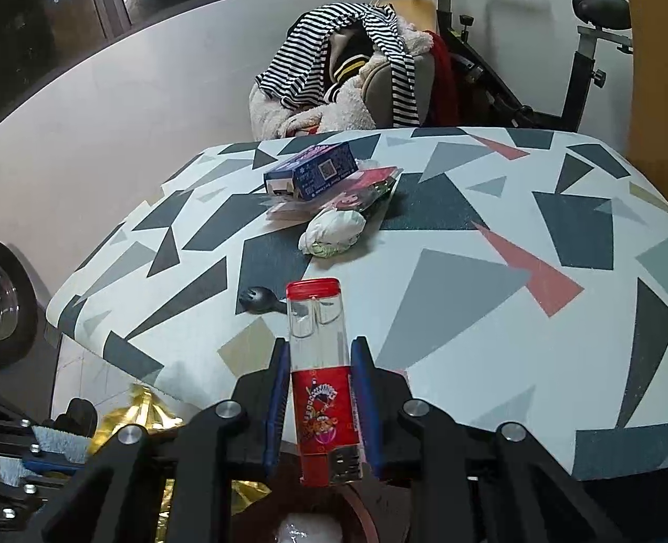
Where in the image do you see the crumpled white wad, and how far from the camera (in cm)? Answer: <332, 229>, 30.1 cm
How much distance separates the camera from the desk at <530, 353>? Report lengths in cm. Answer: 19.5 cm.
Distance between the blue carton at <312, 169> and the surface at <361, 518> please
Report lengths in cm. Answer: Roughly 37.3 cm in a straight line.
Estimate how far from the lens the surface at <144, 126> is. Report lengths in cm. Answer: The camera is 96.7 cm from the surface at <144, 126>.
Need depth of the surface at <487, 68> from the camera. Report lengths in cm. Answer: That's 87.9 cm.
